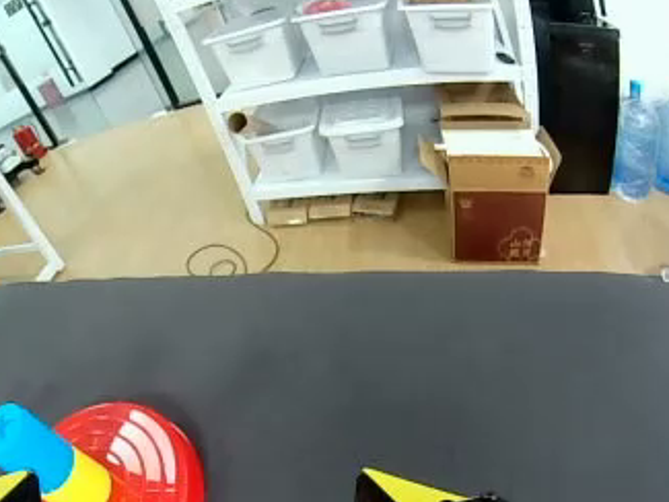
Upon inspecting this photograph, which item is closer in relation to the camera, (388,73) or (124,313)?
(124,313)

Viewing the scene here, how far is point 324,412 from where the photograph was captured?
30.9 cm

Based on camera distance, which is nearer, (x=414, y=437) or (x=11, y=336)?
(x=414, y=437)

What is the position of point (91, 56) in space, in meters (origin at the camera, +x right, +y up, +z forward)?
(-2.407, 2.245, 3.863)

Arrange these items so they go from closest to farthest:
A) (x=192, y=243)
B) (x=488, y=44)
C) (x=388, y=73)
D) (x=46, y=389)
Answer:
1. (x=46, y=389)
2. (x=488, y=44)
3. (x=388, y=73)
4. (x=192, y=243)

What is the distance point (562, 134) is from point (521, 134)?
456 mm

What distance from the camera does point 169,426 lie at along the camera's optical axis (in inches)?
11.62

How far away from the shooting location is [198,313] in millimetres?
413

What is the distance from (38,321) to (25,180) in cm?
401.7

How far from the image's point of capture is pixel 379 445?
11.11 inches

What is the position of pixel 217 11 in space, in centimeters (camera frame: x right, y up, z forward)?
(-43.9, 110.2, 170.8)

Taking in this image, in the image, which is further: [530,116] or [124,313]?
[530,116]

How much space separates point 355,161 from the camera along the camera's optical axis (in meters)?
1.663

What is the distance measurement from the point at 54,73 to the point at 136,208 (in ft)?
10.027

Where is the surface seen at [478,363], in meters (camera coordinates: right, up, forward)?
(0.116, -0.081, 0.322)

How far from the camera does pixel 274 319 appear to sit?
15.36 inches

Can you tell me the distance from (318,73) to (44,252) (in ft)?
5.931

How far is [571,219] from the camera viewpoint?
1.545 m

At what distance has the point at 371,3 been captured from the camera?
128.8 cm

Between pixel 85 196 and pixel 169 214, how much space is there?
3.324 feet

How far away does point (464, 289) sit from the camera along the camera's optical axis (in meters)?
0.382

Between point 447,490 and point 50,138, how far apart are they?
5.250m

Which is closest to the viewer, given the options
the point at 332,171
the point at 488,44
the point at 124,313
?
the point at 124,313
